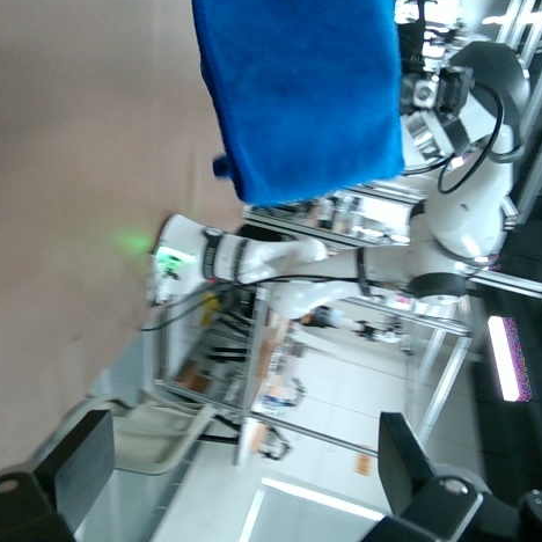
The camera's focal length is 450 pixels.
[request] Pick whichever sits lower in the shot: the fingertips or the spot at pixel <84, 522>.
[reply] the spot at pixel <84, 522>
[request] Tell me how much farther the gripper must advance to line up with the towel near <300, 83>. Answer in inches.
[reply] 3.0 inches
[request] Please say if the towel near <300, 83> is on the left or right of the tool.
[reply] right
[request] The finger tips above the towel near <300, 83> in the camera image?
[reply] no
